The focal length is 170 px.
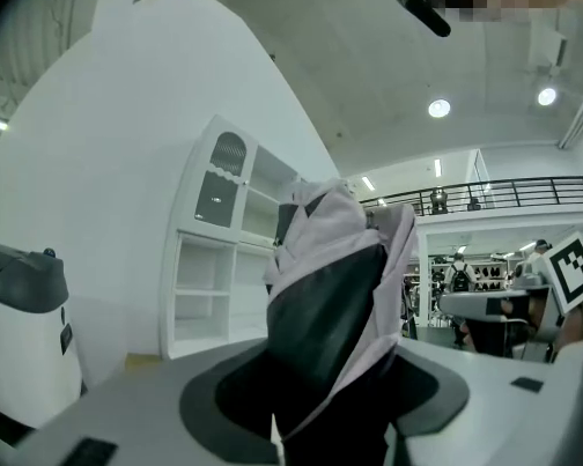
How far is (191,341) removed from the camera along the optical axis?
2.283 ft

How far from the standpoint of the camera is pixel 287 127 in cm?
162.7

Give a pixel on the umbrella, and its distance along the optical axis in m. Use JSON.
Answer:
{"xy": [339, 289], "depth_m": 0.075}

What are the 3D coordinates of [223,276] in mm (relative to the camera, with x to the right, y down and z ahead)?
(-356, 222, 882)

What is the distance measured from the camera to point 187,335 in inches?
29.72

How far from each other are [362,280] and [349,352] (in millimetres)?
36

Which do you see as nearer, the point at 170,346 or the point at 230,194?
the point at 170,346

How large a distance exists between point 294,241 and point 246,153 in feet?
3.334

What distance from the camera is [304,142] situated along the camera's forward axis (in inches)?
71.02

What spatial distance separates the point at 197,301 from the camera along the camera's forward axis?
0.897 meters

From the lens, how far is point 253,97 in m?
1.341

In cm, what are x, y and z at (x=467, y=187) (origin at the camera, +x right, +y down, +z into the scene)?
(439.8, -129.7, 305.9)

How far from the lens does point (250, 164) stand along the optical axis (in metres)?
0.975

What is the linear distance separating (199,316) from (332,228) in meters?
1.070

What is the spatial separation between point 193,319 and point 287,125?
178.0cm

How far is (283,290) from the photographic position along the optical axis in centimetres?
8.6

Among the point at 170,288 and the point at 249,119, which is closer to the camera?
the point at 170,288

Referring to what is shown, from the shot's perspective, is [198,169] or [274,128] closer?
[198,169]
